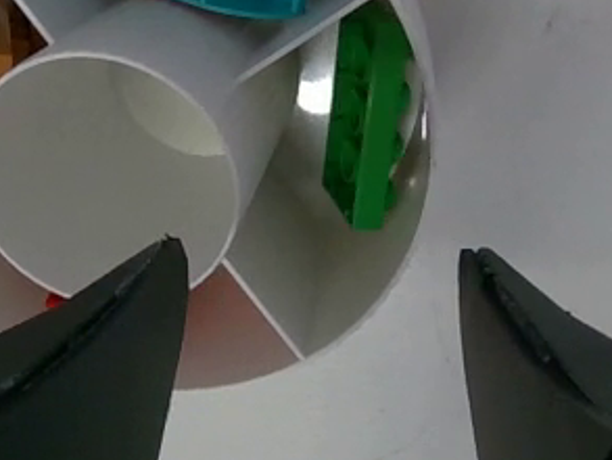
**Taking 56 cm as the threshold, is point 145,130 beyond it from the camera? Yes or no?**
no

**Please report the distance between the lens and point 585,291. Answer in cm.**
about 31.1 cm

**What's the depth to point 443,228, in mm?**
about 306 mm

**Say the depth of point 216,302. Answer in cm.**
about 25.6 cm

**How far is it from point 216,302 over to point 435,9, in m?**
about 0.120 m

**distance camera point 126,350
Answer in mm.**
about 115 mm

